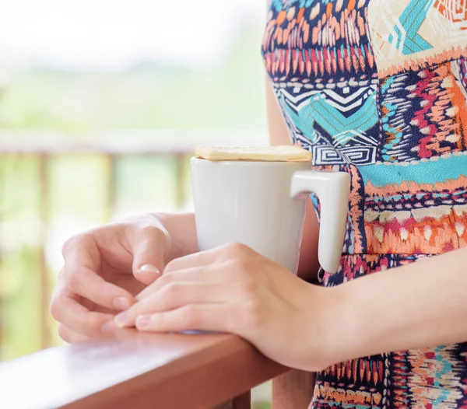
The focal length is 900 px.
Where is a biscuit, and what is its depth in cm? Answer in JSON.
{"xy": [254, 153], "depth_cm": 63.4}
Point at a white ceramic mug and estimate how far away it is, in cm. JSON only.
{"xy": [269, 207], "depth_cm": 63.7}
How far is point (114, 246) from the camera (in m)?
0.682
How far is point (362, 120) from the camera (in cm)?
76.4
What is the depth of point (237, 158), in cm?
63.3
